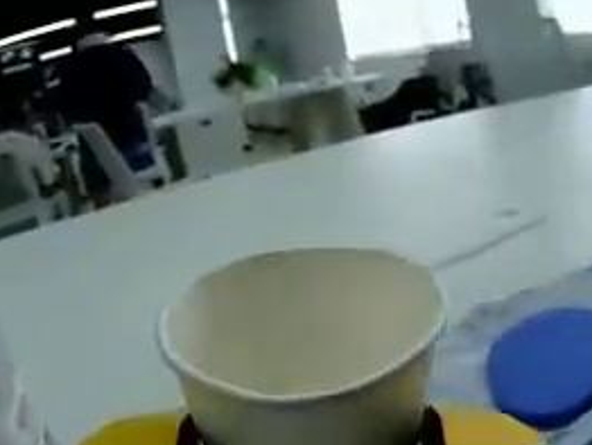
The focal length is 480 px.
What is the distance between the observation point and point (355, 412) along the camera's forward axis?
0.081m

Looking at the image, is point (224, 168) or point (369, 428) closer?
point (369, 428)

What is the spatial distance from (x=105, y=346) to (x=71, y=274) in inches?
8.45

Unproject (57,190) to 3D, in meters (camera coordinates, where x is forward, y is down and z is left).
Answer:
(2.351, -0.164, 1.282)

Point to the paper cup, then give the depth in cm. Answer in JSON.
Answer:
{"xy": [306, 400], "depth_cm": 7.8}

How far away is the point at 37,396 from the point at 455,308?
0.991 feet

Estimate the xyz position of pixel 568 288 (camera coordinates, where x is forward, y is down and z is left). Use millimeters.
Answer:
(280, 45, -181)

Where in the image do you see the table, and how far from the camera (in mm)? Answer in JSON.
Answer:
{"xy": [274, 222], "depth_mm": 569}

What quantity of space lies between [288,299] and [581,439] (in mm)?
153

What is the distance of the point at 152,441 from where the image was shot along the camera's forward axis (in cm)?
9.0

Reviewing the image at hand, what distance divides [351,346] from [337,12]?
185.48 inches

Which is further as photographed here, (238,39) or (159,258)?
(238,39)

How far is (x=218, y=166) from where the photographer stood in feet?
9.983

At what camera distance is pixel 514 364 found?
226 millimetres

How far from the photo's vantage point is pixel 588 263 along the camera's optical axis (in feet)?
1.065

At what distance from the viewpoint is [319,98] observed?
3.546 metres

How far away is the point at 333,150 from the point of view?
2.988ft

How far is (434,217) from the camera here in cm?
48.4

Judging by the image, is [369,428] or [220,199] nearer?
[369,428]
